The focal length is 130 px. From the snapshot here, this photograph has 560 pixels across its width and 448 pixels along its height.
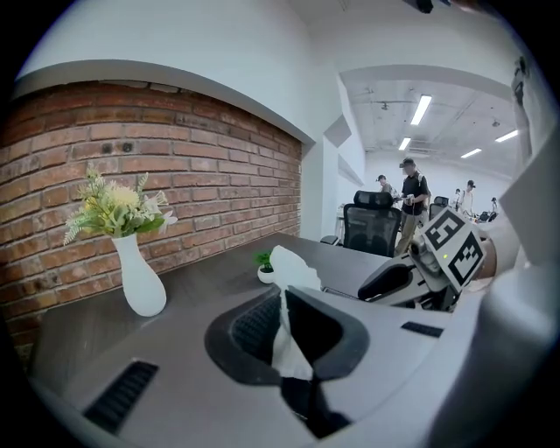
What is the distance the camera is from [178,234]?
16.53 inches

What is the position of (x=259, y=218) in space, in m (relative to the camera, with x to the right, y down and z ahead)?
(-0.114, -0.037, 0.742)

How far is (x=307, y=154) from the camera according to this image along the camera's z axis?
97.6 centimetres

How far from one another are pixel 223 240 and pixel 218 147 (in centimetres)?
41.1

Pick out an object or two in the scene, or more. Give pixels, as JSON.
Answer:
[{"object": "white paper tissue", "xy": [292, 267]}]

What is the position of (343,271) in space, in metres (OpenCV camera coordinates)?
(0.228, 0.168, 0.430)

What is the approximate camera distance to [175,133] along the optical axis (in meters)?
0.338

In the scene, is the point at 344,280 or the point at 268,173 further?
the point at 268,173

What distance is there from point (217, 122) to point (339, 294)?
775 millimetres

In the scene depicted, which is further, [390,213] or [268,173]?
[390,213]

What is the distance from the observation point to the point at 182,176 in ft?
1.309

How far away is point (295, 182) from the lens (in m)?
0.991

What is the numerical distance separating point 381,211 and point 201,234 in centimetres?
130.8

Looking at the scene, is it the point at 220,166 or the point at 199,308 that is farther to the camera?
the point at 220,166

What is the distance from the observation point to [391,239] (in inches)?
35.16

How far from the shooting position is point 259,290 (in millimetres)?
348

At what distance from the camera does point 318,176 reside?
970 mm

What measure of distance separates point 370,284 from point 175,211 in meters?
0.588
